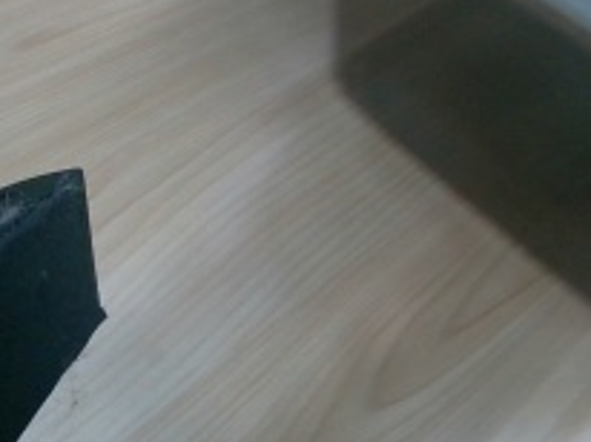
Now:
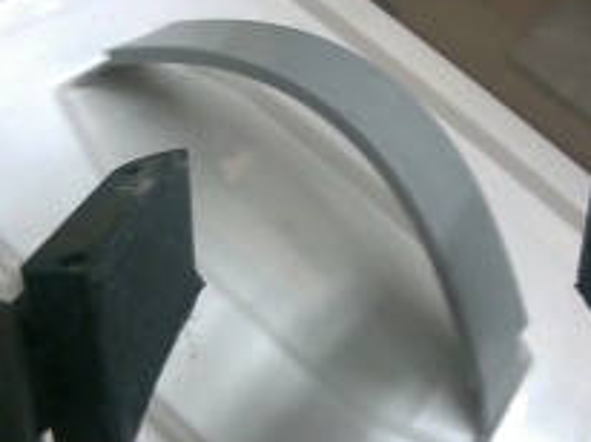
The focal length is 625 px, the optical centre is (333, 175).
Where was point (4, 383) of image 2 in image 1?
on the gripper
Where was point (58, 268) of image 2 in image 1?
on the gripper
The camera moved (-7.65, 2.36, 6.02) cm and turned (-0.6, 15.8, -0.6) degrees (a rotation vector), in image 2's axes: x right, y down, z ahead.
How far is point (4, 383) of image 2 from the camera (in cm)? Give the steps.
Same point in image 1: it moves with the camera, so can't triangulate
Depth by eye ≈ 5.7 cm
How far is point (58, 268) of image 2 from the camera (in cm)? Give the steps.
Same point in image 1: it moves with the camera, so can't triangulate
Depth by eye ≈ 6.7 cm
